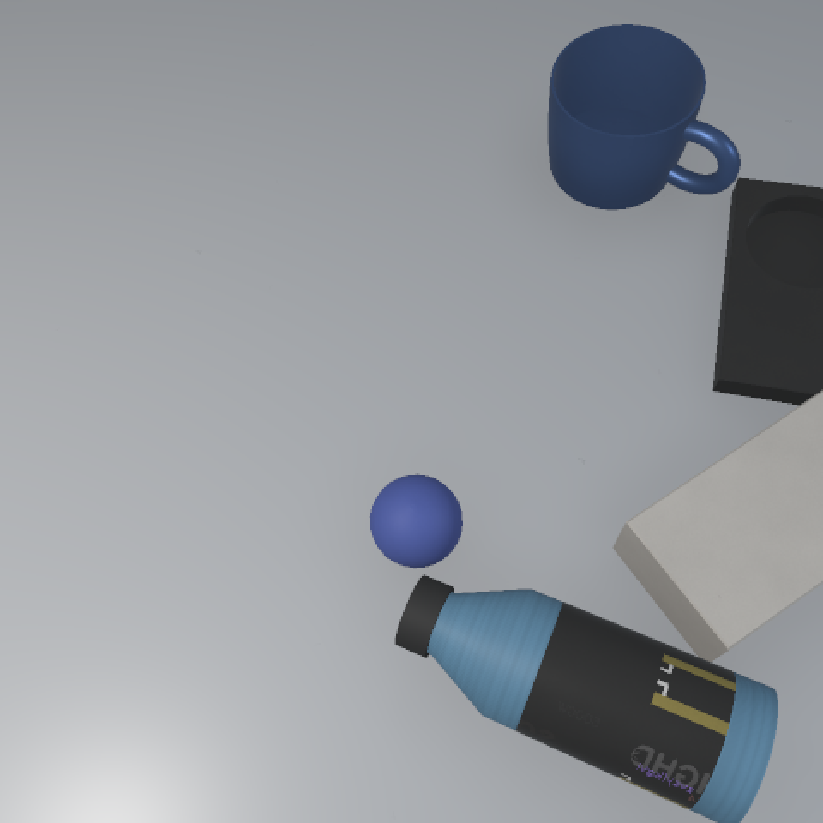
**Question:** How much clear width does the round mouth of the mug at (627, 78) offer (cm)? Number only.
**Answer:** 7

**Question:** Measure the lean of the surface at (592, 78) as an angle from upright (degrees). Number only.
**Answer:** 4

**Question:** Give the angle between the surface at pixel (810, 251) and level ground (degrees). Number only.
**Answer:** 0

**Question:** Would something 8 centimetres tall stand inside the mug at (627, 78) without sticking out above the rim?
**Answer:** No

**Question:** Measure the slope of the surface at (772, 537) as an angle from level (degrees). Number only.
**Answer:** 0

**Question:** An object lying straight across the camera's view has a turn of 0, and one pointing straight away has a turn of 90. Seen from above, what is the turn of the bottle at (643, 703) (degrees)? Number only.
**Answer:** 24

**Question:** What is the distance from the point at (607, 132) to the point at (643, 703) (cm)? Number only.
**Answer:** 30

